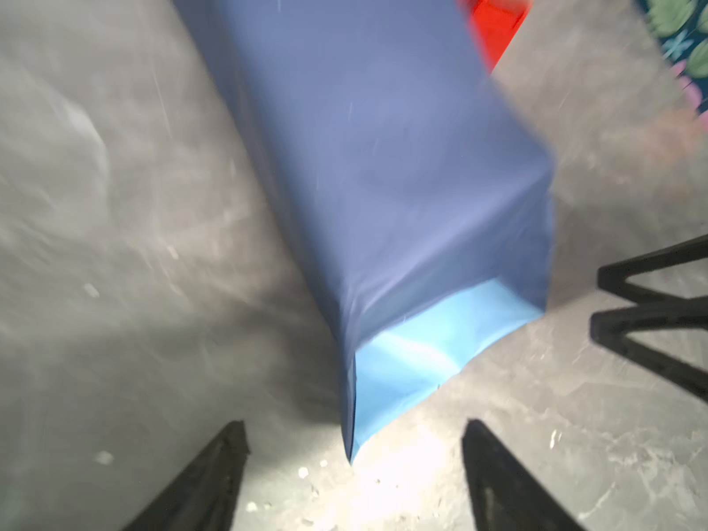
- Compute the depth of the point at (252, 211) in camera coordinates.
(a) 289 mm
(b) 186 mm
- b
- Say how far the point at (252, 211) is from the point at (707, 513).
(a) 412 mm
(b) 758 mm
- a
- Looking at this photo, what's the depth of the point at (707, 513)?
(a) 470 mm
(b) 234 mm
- b
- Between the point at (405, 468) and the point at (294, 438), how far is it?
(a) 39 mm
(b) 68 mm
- b
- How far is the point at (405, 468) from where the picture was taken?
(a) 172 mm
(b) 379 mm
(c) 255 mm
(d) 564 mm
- a
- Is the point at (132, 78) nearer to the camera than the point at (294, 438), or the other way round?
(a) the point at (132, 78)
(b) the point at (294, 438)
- b
